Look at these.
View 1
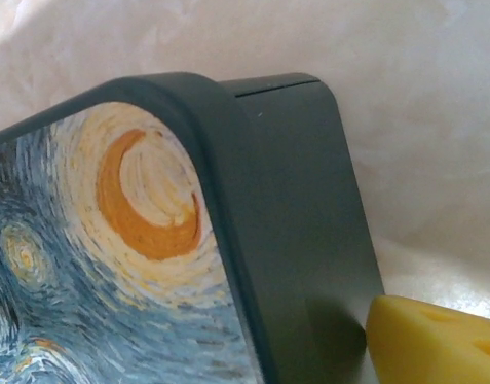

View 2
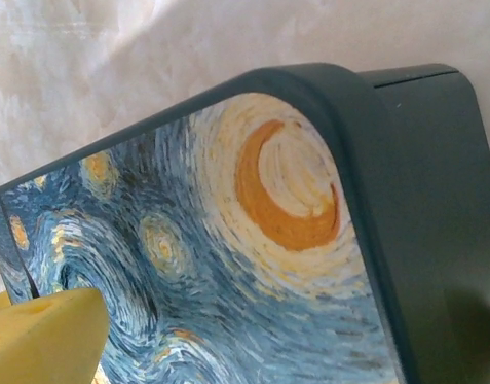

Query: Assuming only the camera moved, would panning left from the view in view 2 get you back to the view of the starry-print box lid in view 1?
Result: no
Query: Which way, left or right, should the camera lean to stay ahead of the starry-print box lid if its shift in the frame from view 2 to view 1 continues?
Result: left
